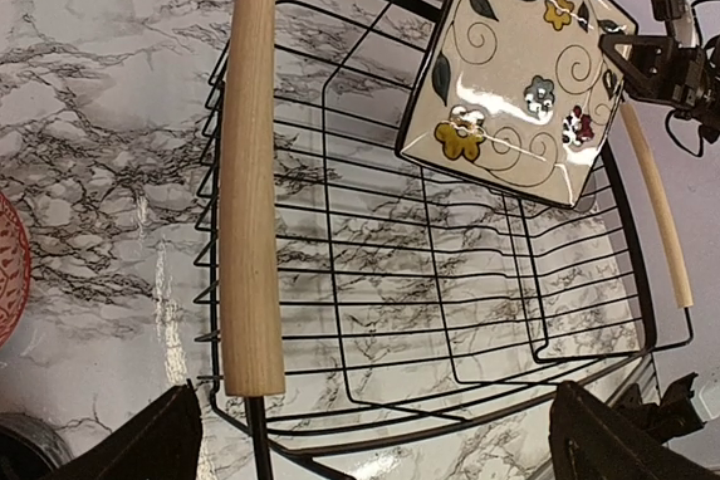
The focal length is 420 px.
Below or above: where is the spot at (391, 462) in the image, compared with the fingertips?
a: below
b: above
a
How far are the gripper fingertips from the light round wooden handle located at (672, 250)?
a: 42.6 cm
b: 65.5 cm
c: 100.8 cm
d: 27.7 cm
a
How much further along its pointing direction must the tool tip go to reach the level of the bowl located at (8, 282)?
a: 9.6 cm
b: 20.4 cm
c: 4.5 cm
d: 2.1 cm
a
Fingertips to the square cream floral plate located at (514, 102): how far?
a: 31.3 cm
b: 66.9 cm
a
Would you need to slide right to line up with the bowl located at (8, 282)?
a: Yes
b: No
b
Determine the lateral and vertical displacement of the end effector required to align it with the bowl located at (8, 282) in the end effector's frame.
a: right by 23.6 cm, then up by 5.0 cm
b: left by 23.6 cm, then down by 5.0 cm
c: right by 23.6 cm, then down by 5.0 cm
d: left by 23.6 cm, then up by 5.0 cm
b
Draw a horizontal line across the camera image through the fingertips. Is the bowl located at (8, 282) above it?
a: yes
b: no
a
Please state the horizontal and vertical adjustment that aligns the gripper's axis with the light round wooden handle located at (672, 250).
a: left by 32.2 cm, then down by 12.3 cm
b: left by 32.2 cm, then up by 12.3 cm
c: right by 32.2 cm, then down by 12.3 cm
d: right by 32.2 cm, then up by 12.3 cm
c
